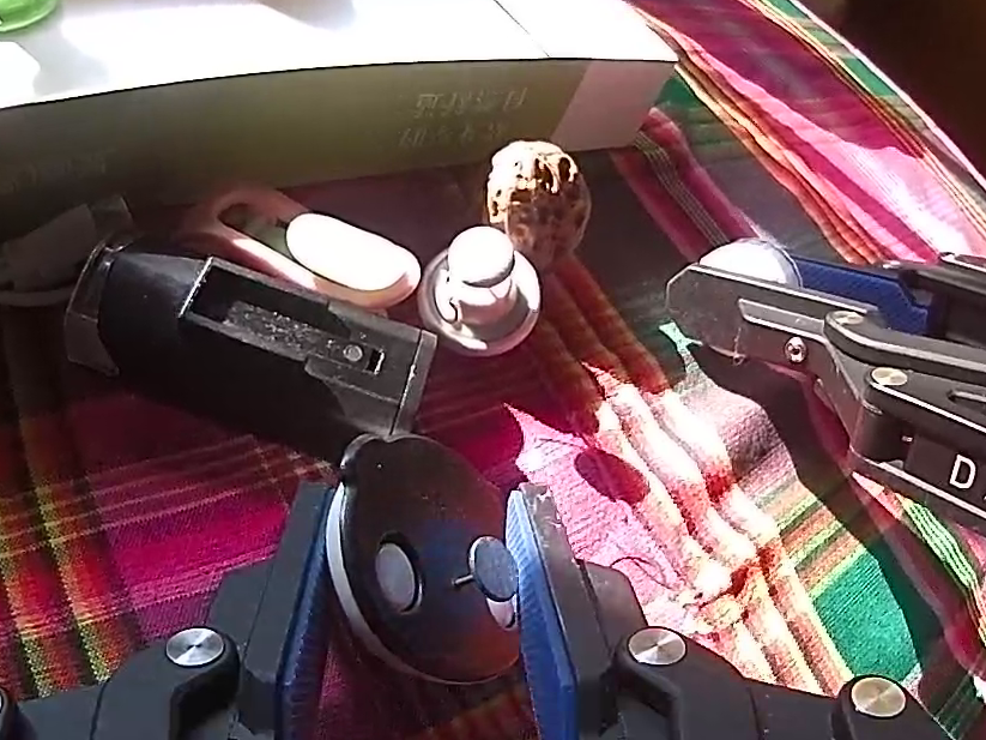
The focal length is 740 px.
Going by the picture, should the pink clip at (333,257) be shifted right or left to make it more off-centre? Left.
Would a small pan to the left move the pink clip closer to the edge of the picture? No.
